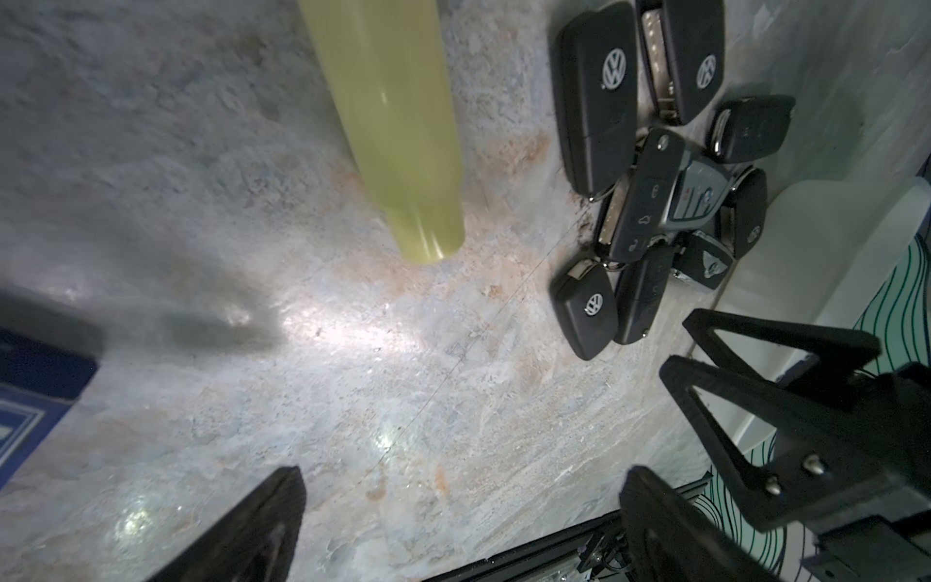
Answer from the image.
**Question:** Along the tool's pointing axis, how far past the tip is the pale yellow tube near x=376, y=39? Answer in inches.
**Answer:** 1.0 inches.

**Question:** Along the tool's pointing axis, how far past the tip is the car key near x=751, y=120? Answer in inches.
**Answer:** 5.7 inches.

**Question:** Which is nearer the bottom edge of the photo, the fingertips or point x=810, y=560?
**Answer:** Point x=810, y=560.

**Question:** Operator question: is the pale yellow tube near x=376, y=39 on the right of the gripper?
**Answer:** No.

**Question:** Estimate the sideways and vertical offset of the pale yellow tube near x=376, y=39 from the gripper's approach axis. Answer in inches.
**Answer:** Left 0.7 inches, up 4.1 inches.

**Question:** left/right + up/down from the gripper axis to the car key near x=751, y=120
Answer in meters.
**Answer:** Right 0.167 meters, up 0.088 meters.

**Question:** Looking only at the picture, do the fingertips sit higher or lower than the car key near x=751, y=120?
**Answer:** Lower.

